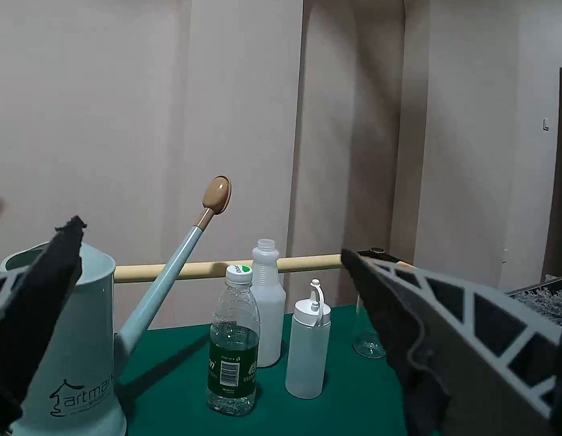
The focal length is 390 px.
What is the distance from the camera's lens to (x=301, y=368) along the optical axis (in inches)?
21.59

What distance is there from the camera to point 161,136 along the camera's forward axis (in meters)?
1.563

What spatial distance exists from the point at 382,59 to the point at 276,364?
6.227ft

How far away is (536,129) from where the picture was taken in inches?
120.48

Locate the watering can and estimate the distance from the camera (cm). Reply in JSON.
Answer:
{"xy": [73, 369], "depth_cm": 35.0}

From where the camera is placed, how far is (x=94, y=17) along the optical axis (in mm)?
1331

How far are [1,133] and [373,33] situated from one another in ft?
6.102

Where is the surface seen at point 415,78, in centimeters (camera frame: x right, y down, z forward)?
(74.6, -73.7, 209.0)

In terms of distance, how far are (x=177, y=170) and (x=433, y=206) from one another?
55.83 inches

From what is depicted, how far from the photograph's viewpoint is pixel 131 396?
50.0 centimetres

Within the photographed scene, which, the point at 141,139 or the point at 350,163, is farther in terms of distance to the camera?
the point at 350,163

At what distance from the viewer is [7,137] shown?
127.7 cm

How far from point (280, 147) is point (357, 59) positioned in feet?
2.520

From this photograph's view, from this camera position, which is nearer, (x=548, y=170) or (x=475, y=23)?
(x=475, y=23)

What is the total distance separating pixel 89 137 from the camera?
4.670 feet

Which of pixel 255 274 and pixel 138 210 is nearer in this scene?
pixel 255 274

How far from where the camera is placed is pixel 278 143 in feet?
5.372

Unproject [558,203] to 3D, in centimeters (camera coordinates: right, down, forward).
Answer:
(241.4, -7.9, 336.6)
